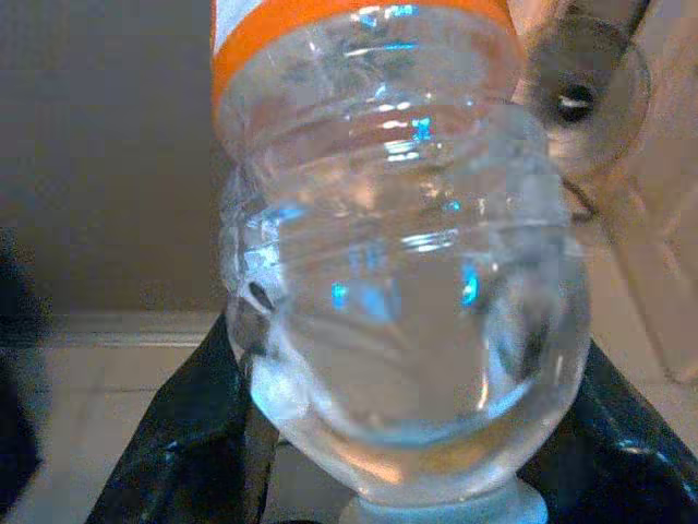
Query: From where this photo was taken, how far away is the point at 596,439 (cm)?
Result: 6.2 cm
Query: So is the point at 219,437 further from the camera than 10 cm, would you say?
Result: no
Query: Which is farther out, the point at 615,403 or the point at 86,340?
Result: the point at 86,340
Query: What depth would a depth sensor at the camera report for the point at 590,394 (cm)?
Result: 6.6 cm
